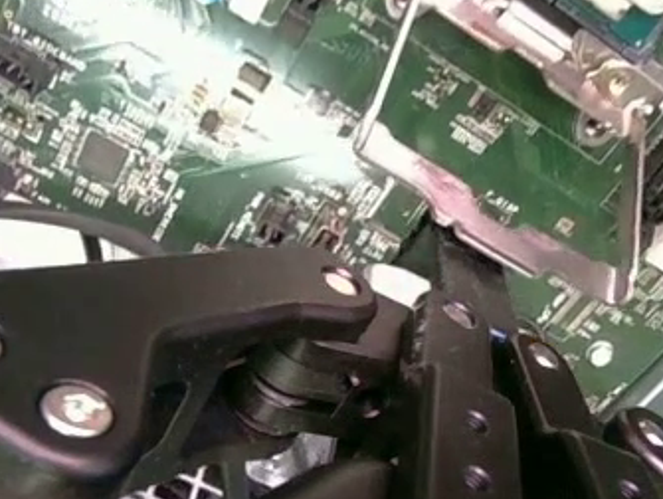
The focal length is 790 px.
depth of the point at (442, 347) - 11.0 centimetres
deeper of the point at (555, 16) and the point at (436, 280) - the point at (555, 16)
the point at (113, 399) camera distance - 7.3 centimetres
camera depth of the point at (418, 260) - 15.5 centimetres
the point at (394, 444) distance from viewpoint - 9.2 centimetres
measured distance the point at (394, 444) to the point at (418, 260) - 6.7 centimetres
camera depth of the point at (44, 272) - 8.5 centimetres
